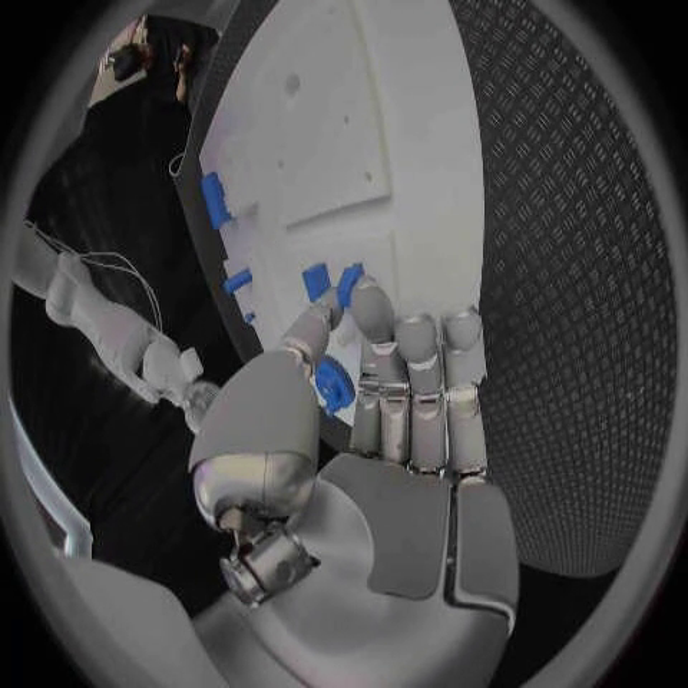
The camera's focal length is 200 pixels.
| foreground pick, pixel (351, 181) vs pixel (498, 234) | pixel (498, 234) |
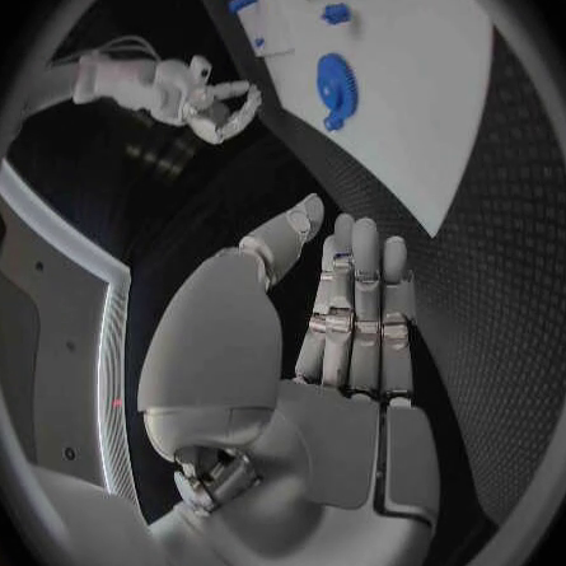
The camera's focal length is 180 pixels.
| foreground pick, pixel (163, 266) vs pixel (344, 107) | pixel (344, 107) |
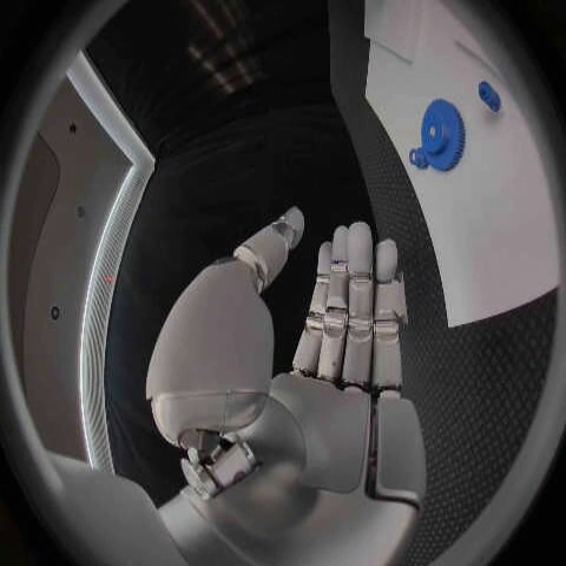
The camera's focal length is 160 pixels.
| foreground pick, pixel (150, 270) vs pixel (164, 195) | pixel (150, 270) |
